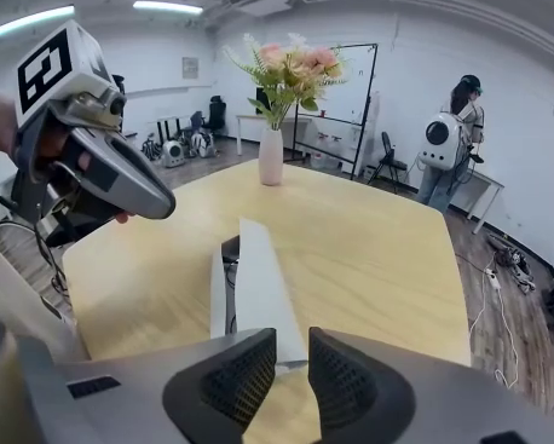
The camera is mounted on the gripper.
camera depth of the spot at pixel [307, 284]: 209mm
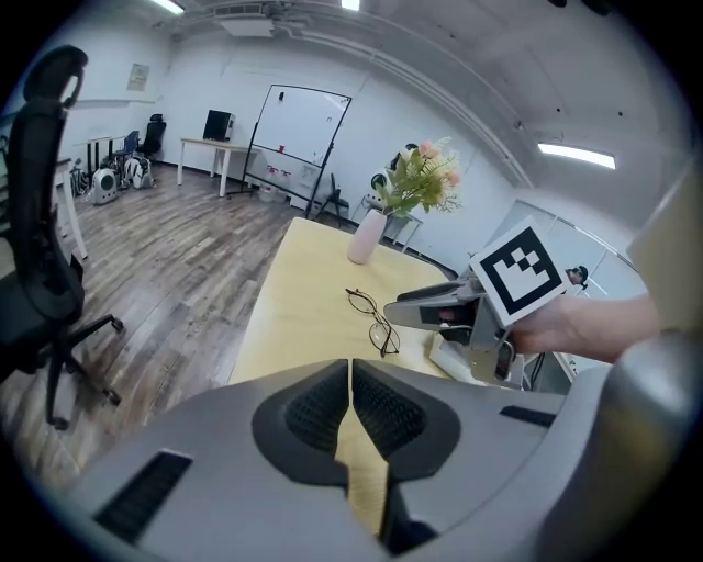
camera depth of the spot at pixel [320, 350]: 188mm
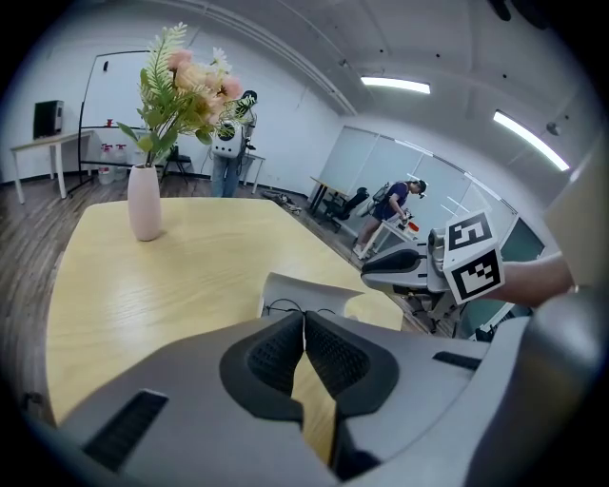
camera depth of the spot at pixel [240, 277]: 233mm
